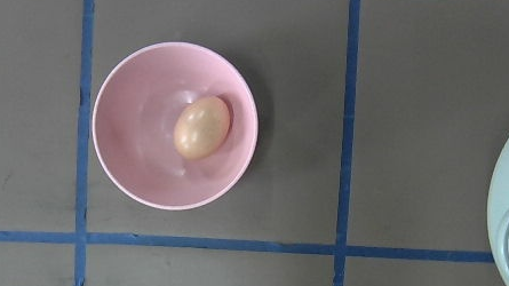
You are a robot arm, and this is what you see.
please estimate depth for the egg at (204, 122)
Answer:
18.2 inches
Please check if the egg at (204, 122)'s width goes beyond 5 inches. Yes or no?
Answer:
no
